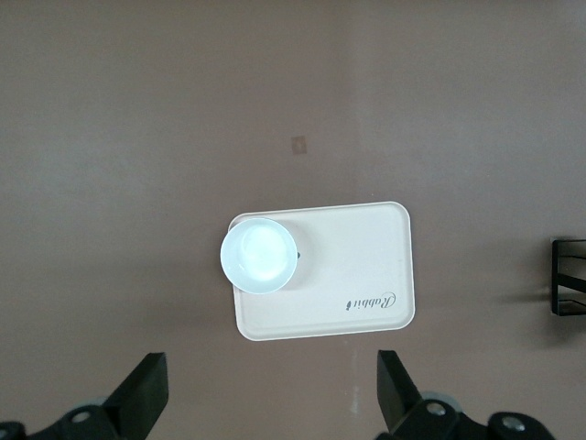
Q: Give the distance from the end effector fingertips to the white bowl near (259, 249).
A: 0.424 meters
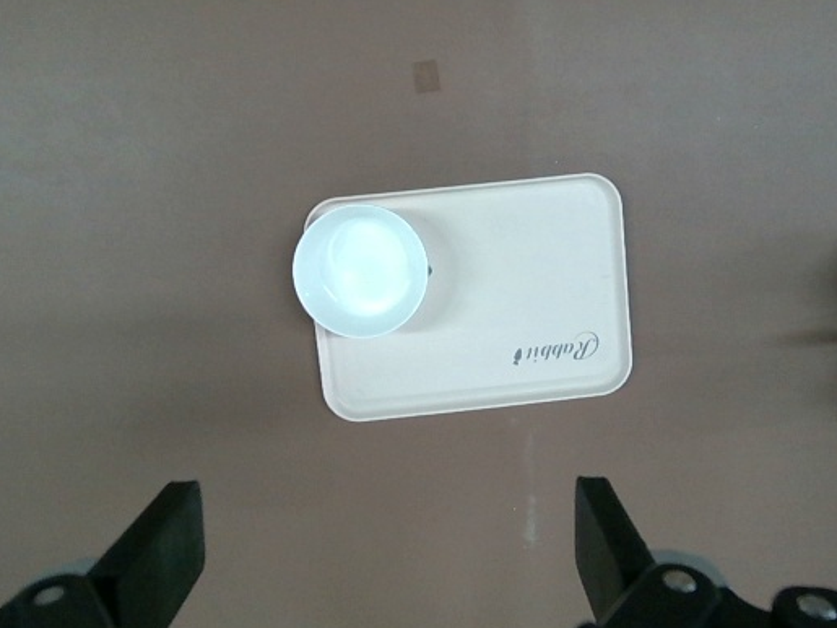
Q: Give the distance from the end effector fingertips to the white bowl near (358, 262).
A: 0.435 meters
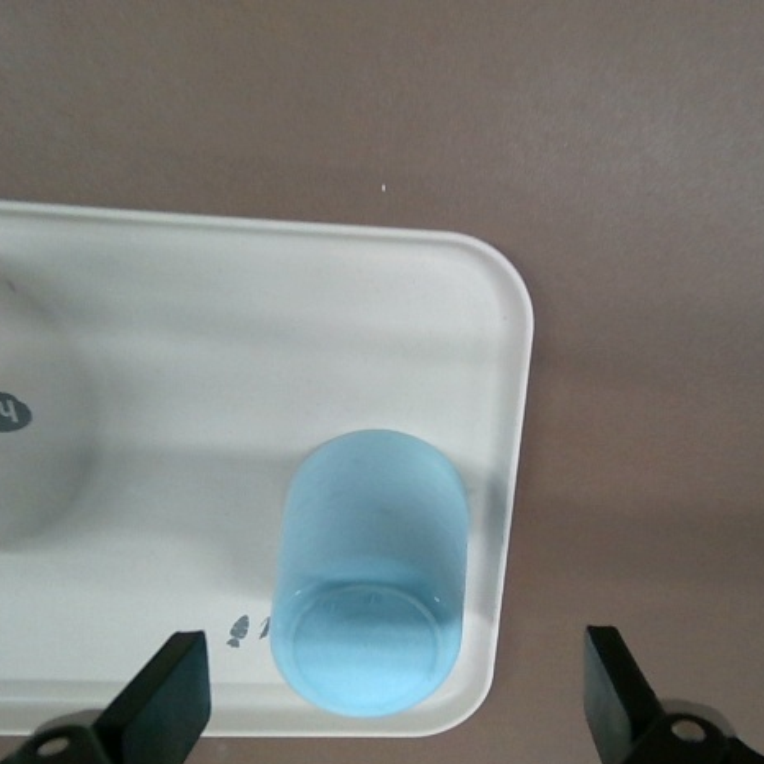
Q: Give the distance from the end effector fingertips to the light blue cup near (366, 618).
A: 0.012 meters
